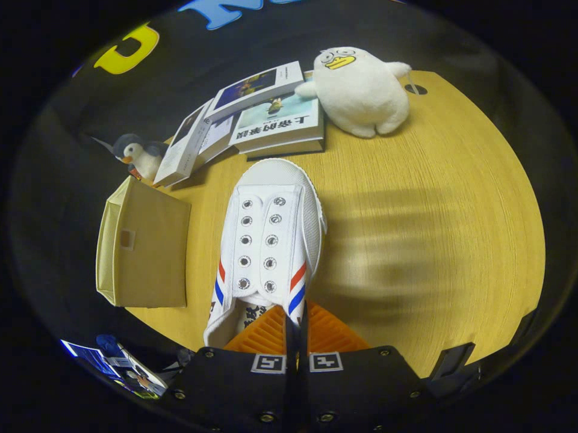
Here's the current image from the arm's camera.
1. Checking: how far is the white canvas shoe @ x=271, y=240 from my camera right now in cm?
13.6
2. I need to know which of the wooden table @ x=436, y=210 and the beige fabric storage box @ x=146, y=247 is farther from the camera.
beige fabric storage box
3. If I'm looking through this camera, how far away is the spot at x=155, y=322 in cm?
38.0
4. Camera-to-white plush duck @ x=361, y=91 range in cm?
20.2
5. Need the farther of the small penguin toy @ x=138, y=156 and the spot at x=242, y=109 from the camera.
small penguin toy @ x=138, y=156
